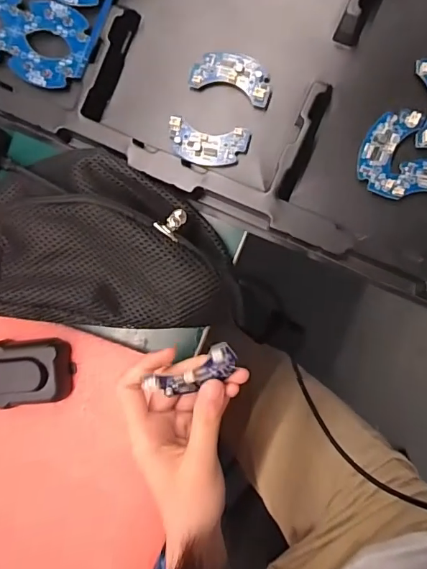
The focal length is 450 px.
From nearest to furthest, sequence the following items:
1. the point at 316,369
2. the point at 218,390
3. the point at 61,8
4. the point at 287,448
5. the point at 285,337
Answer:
the point at 218,390 < the point at 61,8 < the point at 285,337 < the point at 287,448 < the point at 316,369

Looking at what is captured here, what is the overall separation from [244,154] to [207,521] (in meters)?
0.267

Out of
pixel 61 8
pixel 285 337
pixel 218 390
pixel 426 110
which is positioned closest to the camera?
pixel 218 390

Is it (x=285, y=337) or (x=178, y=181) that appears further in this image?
(x=285, y=337)

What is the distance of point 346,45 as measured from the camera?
346 mm

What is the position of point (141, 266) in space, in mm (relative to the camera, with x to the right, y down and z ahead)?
(-53, -14, 334)

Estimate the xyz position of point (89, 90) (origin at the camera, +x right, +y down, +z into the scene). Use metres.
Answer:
(-0.097, -0.151, 0.352)

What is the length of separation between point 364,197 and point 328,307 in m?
0.781

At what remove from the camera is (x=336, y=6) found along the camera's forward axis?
0.349 m

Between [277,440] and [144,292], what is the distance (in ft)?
1.074

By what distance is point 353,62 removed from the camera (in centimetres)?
34.7

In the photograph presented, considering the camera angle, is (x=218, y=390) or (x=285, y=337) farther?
(x=285, y=337)

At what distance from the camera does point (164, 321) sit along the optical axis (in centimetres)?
34.3

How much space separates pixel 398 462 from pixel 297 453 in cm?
12.4

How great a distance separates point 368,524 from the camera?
507 millimetres

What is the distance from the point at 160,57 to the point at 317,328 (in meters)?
0.872

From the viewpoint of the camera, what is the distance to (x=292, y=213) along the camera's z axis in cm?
33.1

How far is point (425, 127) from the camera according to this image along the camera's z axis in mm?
336

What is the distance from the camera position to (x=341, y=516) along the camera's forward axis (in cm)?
51.6

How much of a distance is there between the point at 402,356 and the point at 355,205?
27.97 inches

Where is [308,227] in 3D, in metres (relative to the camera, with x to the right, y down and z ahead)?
(0.069, -0.042, 0.329)

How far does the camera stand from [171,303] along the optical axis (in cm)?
33.9

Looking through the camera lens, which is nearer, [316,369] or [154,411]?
[154,411]
